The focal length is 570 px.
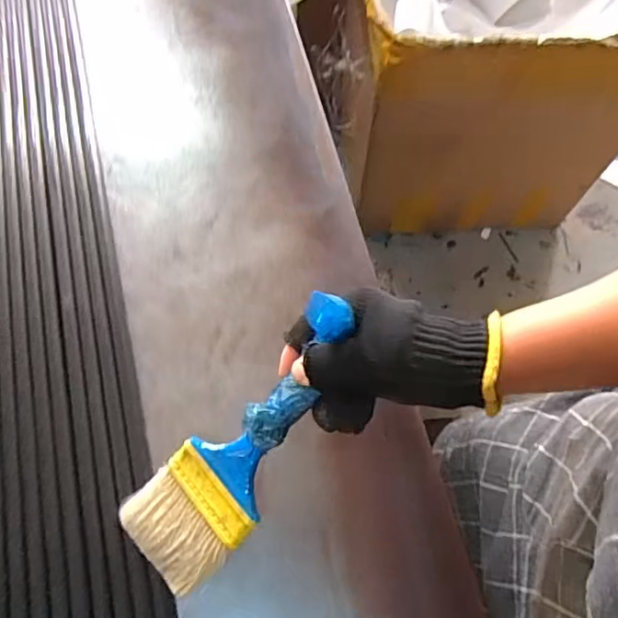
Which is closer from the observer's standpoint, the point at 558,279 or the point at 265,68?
the point at 265,68

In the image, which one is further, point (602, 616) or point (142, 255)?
point (142, 255)

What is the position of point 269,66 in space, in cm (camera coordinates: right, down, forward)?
(-3.9, -24.4, 57.7)

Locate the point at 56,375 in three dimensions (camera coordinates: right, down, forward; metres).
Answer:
(-0.202, 0.053, 0.458)

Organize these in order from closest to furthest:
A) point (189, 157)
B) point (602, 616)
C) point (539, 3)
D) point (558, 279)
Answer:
point (602, 616)
point (189, 157)
point (539, 3)
point (558, 279)

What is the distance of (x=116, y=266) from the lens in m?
0.488

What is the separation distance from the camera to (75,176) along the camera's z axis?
1.686 feet

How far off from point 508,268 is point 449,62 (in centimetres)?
57.8

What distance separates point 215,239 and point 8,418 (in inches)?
8.47

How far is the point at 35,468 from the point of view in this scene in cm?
43.3

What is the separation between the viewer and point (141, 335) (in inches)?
17.95

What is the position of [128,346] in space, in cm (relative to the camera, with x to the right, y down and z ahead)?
(-14.4, 3.0, 45.8)

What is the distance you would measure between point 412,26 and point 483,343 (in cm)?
89.9

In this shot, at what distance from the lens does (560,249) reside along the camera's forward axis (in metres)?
1.366

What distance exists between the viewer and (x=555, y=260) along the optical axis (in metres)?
1.356

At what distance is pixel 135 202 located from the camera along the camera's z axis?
1.665 feet

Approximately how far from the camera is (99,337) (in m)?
0.464

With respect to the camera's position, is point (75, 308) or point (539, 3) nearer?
point (75, 308)

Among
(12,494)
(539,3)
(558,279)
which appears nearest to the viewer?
(12,494)

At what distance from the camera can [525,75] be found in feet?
3.059

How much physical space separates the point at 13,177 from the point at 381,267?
0.928 metres

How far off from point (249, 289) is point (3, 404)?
0.211 meters

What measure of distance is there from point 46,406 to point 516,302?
43.56 inches
